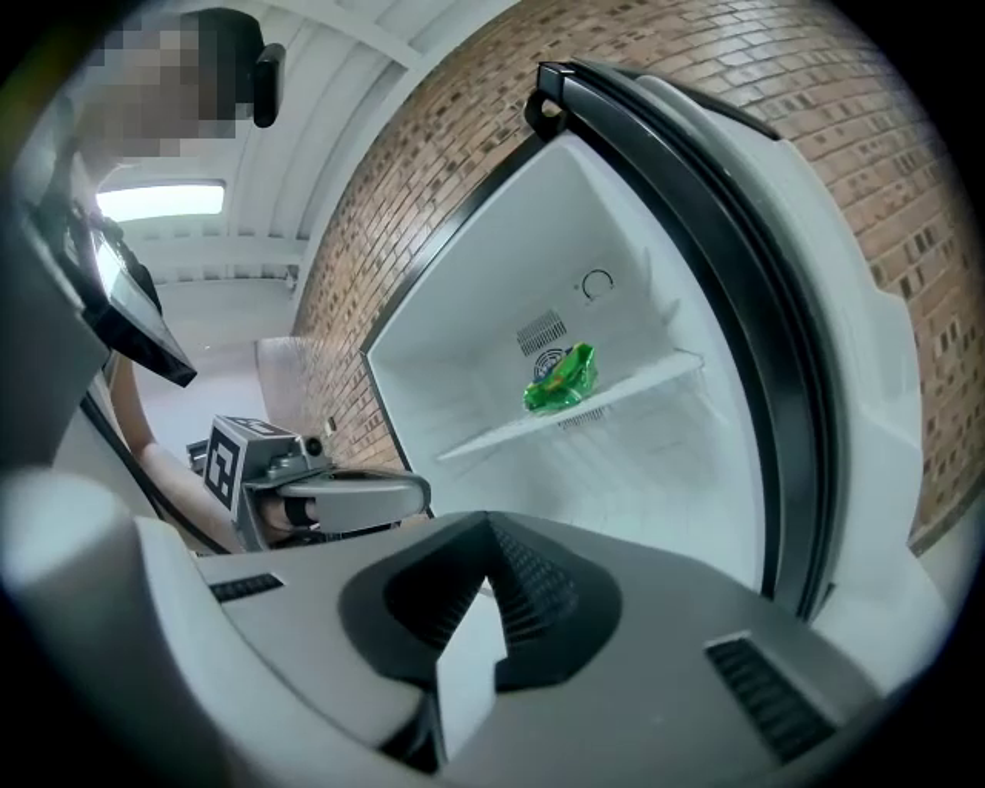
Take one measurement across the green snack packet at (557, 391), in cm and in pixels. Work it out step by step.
True size ≈ 8.2 cm
Endpoints: (536, 411), (594, 359)
Apparent size = √((594 − 536)² + (411 − 359)²) = 78 px
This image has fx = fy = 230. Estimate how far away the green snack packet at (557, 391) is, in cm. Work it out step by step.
Depth = focal length × true size ÷ apparent size = 230 × 8.2 ÷ 78 = 24.2 cm
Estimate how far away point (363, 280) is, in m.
0.906
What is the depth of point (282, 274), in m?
1.519
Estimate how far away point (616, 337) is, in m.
0.306
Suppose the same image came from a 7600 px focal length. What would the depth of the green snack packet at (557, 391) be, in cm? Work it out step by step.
Depth = focal length × true size ÷ apparent size = 7600 × 8.2 ÷ 78 = 799.0 cm
